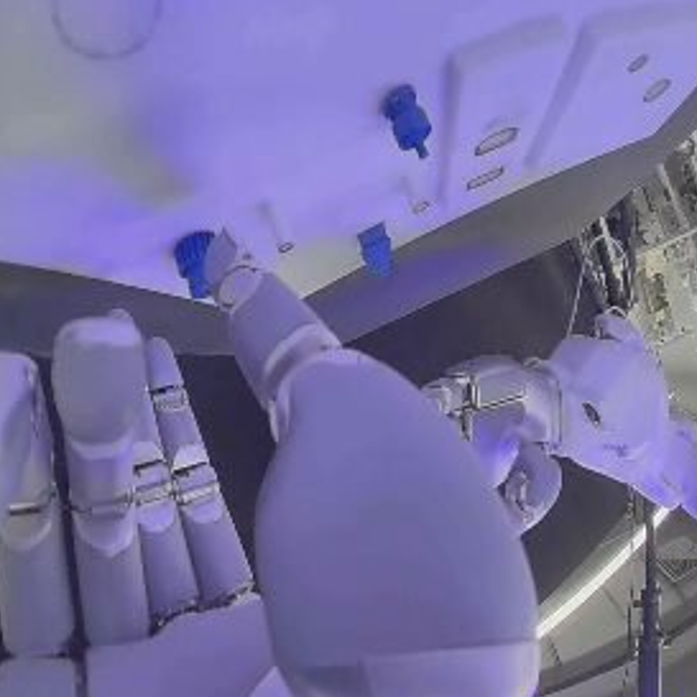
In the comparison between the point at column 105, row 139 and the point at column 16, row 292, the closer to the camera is the point at column 105, row 139.
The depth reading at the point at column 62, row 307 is 13.9 centimeters.
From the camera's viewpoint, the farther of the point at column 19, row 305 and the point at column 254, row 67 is the point at column 19, row 305.
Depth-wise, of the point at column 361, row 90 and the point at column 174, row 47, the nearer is the point at column 174, row 47.
